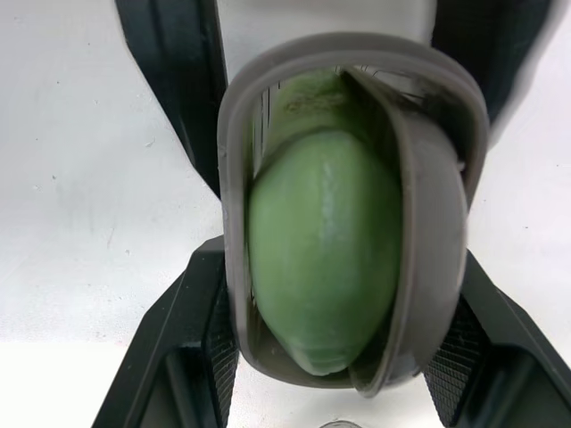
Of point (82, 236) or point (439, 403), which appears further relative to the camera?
point (82, 236)

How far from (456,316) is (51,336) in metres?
0.134

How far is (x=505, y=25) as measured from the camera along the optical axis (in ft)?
0.207

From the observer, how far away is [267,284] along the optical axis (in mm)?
59

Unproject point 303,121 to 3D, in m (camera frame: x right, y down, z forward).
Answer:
(0.003, -0.017, 0.061)

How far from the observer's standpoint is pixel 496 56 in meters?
0.066

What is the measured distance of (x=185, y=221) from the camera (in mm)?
117

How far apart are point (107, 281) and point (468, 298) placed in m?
0.113

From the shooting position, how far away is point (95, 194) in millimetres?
114

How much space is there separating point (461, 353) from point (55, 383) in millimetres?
141

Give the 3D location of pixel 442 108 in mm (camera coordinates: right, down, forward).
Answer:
(29, -20, 66)

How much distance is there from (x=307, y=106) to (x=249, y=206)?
0.021 meters

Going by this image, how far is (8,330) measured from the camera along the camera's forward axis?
123 mm

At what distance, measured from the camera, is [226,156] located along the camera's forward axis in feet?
0.202

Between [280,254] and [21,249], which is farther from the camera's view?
[21,249]

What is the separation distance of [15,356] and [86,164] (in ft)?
0.253

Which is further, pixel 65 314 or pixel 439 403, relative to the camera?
pixel 65 314

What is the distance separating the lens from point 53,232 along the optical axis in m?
0.116

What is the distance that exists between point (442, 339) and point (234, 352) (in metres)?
0.040

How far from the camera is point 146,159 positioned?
112 millimetres

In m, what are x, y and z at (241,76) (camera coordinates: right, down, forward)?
(-0.009, -0.026, 0.065)
